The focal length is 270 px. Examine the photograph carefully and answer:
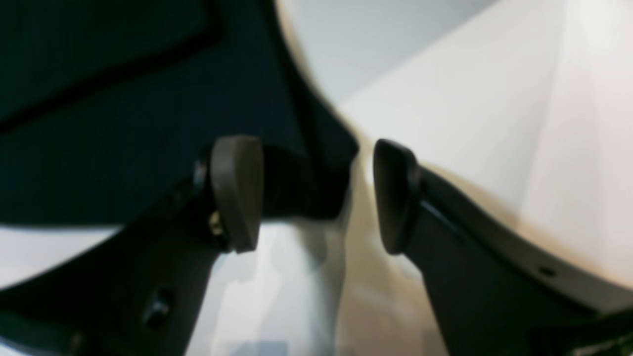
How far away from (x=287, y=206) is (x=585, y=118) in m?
0.158

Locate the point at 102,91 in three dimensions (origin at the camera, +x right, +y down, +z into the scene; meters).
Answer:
(-0.114, -0.046, 0.142)

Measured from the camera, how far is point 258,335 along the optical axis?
0.425ft

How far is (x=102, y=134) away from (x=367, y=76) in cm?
13.7

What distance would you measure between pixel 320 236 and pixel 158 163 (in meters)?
0.085

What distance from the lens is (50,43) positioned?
0.143 m

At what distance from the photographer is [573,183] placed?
0.440 ft

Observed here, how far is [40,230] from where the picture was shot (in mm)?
136

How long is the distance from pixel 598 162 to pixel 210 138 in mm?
197

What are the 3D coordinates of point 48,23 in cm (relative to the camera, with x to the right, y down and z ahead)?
(-14.6, -8.4, 14.4)

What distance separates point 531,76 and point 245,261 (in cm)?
17.3

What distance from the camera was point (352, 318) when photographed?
0.130 metres

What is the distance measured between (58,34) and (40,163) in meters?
0.070

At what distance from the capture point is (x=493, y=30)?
0.141 meters

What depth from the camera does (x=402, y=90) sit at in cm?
13.8

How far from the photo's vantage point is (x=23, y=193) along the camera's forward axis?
0.450 feet

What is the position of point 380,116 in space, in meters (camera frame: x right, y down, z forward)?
(0.032, -0.031, 0.137)

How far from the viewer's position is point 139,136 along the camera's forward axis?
0.134 meters
